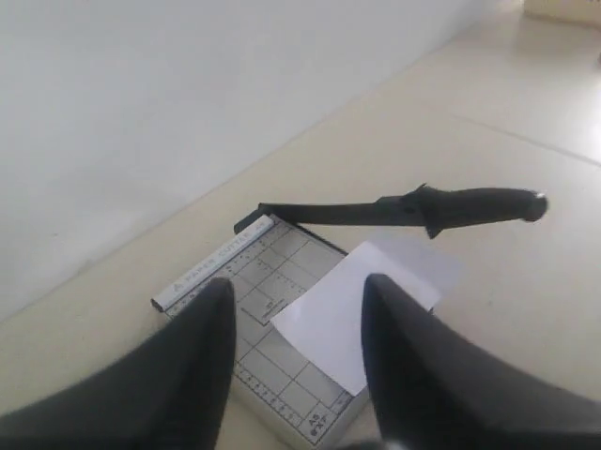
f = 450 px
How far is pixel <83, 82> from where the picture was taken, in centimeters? 46
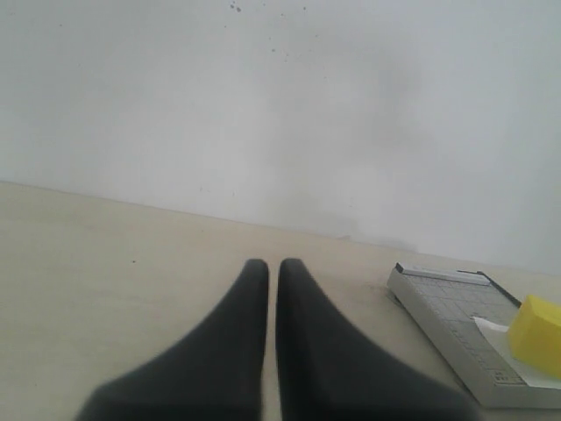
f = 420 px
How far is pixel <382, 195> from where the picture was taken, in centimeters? 75
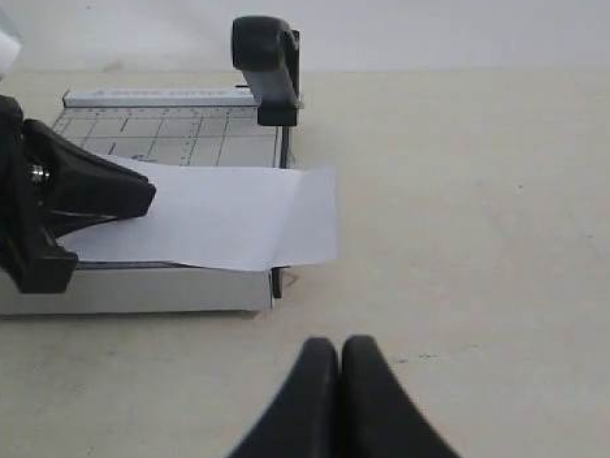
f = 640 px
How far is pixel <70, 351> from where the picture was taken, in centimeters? 37
